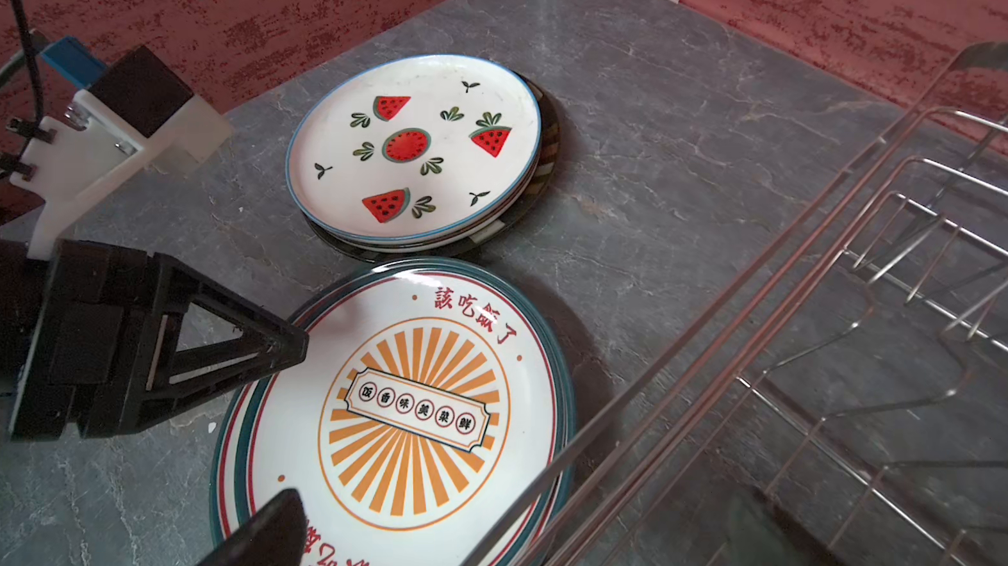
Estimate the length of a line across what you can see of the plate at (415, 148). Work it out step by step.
True span ≈ 20.3 cm
Edge pixels: (287, 164), (538, 136)
Span in the image = √((538 − 287)² + (164 − 136)²) = 253 px
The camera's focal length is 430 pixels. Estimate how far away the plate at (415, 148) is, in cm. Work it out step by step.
Depth = focal length × true span / span in the image = 430 × 20.3 / 253 = 34.5 cm
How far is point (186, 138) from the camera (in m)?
0.198
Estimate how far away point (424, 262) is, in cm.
29.4
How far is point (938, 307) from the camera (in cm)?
26.3
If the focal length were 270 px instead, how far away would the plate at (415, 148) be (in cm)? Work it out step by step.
Depth = focal length × true span / span in the image = 270 × 20.3 / 253 = 21.7 cm
